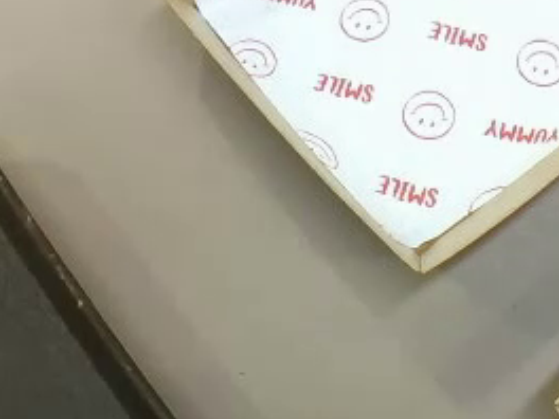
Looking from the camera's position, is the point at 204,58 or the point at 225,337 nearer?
the point at 225,337

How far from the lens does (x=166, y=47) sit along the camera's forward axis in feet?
0.920

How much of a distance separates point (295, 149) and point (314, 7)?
0.054 m

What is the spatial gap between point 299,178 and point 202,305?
0.054 m

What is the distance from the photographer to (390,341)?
241 mm

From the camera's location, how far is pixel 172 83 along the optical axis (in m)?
0.276

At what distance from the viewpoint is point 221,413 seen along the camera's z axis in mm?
244

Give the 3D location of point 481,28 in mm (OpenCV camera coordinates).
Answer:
(71, -65, 262)

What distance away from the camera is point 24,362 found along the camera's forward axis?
0.255 metres

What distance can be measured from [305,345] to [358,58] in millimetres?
101

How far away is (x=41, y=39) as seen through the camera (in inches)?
11.47

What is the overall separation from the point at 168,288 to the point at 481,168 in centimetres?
11.3

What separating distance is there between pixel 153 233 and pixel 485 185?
0.374 ft

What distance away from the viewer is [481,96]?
25.5cm

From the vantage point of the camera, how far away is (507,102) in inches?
9.98

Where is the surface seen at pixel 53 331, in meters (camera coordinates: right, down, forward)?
(-0.079, 0.041, 0.256)

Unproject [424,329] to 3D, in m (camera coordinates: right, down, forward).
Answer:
(0.047, 0.038, 0.241)

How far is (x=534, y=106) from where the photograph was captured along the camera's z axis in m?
0.252

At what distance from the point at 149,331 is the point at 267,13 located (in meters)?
0.121
